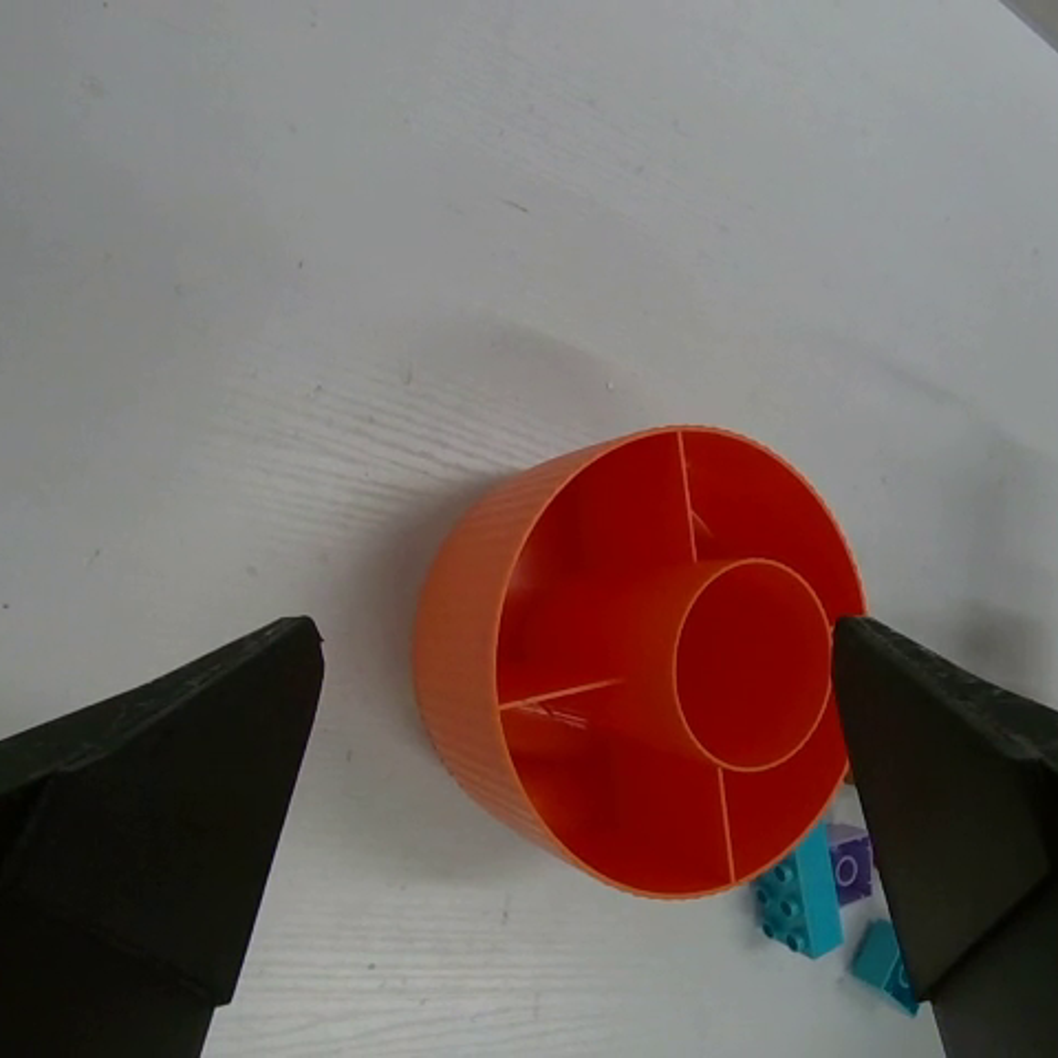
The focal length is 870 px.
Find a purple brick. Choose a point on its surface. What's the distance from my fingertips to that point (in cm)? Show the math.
Where the fingertips would meet: pixel (569, 635), depth ≈ 14.9 cm
Purple brick: pixel (849, 843), depth ≈ 40.1 cm
Forward = object depth − fingertip depth = 40.1 − 14.9 = 25.2 cm
Right of the fingertips ≈ 12.1 cm
Down from the fingertips ≈ 12.5 cm
Straight-line distance = √(forward² + right² + down²) = √(25.2² + 12.1² + 12.5²) = 30.6 cm
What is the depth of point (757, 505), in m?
0.31
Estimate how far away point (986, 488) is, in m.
0.50
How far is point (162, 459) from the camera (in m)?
0.28
